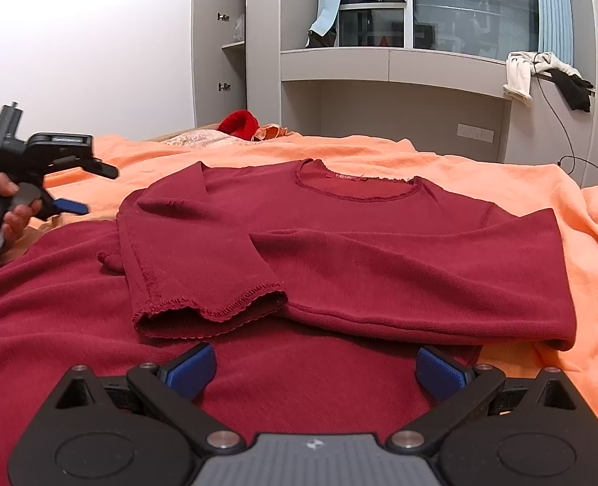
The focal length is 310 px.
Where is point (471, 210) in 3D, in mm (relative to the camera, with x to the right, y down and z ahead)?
(193, -41, 313)

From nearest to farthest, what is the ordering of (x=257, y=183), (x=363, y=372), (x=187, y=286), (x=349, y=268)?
(x=363, y=372), (x=187, y=286), (x=349, y=268), (x=257, y=183)

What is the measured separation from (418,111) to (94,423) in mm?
2362

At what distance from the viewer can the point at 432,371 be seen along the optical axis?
107mm

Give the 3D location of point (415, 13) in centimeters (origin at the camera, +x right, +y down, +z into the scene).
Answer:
(85.9, -183.8, 184.8)

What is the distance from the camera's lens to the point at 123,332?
184 mm

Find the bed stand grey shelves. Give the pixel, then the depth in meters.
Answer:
(389, 67), 1.522 meters

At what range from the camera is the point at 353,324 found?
0.173 meters

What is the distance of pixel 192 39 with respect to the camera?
178.3 cm

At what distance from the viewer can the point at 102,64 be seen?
1.363 m

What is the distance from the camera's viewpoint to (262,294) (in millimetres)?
181

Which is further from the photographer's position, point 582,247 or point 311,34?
point 311,34

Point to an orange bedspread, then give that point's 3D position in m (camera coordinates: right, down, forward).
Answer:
(524, 181), at (0.368, -0.111, 0.413)

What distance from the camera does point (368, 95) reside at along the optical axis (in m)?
2.131

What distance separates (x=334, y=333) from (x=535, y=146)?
1724 mm

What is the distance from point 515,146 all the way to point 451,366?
5.709 feet

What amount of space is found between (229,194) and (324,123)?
2225mm

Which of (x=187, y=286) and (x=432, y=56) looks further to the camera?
(x=432, y=56)

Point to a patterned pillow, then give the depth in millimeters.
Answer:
[194,138], 1054 millimeters

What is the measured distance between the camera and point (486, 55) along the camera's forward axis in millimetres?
1757

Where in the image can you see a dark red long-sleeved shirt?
(355, 241)
